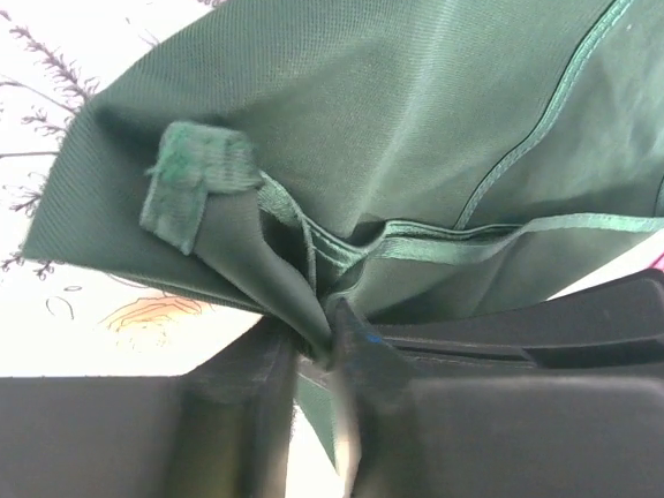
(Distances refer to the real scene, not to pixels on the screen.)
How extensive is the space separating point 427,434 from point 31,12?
0.085m

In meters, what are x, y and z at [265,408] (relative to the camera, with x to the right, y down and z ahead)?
(-0.010, 0.023, 0.065)

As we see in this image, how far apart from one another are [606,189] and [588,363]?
0.325 ft

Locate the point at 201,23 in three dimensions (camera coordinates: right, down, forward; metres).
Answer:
(-0.024, -0.041, 0.080)

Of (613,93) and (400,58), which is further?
(613,93)

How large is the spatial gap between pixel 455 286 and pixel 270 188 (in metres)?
0.107

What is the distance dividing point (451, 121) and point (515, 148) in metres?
0.039

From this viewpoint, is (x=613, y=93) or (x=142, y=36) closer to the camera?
(x=142, y=36)

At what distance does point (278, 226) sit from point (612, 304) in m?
0.116

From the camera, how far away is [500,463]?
0.100 ft

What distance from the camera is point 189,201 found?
93 mm

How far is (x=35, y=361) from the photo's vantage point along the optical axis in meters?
0.116

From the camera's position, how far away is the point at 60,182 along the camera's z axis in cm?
8.4

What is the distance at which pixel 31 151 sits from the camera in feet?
0.275

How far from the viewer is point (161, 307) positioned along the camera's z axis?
127mm

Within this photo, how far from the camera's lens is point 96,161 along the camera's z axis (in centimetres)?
8.4

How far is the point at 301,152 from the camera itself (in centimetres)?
10.8

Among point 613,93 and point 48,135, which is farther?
point 613,93

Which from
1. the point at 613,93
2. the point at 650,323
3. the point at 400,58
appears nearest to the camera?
the point at 400,58

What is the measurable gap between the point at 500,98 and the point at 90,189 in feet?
0.377

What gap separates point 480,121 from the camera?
13.9 cm

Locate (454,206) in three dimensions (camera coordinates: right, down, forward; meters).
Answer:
(0.044, -0.015, 0.162)

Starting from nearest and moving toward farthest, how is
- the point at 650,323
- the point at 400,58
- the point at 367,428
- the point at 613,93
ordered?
the point at 367,428, the point at 400,58, the point at 650,323, the point at 613,93
